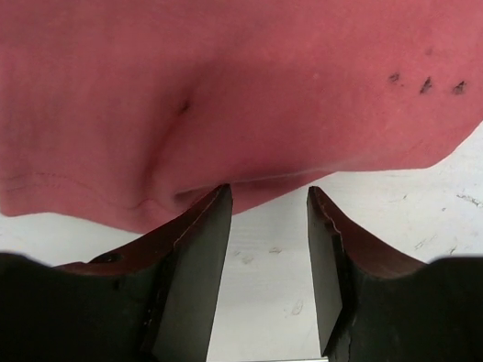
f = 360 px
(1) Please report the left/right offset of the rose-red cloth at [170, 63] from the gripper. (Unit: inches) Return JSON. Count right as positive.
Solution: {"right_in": -1.4}
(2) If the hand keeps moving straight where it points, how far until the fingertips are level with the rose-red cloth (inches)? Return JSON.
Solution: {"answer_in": 1.0}
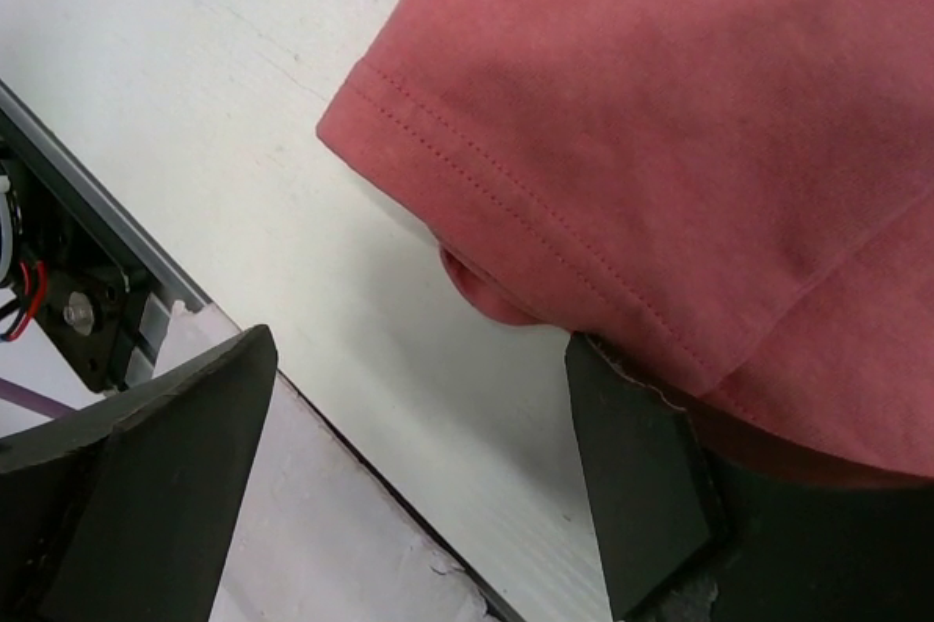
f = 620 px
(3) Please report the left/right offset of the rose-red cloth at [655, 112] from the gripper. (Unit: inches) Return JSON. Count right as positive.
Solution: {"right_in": 1.9}
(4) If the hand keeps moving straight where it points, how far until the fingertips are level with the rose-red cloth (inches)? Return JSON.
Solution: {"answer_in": 0.8}
